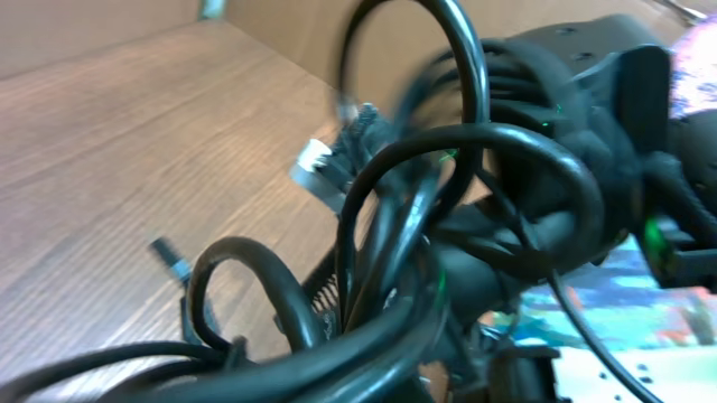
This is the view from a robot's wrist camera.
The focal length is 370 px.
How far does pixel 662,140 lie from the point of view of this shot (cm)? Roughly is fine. Around 15 centimeters.
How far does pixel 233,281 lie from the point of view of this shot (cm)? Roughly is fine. Around 45 centimeters.
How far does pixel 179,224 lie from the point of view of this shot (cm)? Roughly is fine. Around 47 centimeters.
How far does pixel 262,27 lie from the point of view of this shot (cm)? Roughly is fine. Around 83 centimeters.
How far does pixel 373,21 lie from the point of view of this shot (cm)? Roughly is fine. Around 73 centimeters.
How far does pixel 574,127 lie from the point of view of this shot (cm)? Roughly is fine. Around 14 centimeters.
